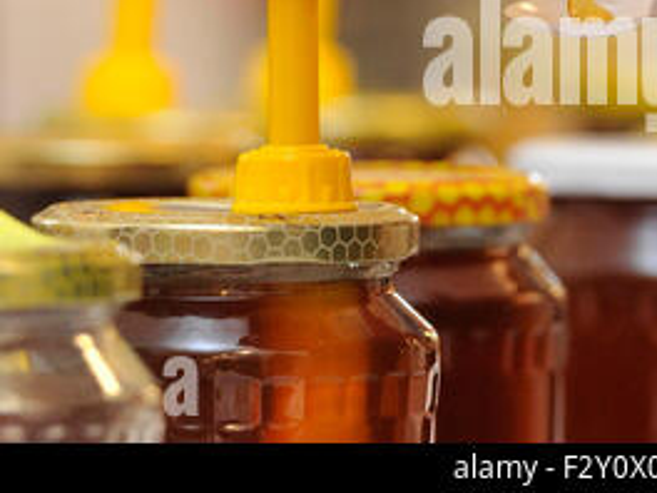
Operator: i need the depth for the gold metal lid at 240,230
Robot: It's about 22.5 inches away.
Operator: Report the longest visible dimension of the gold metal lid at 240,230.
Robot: Around 3.1 inches, longest side.
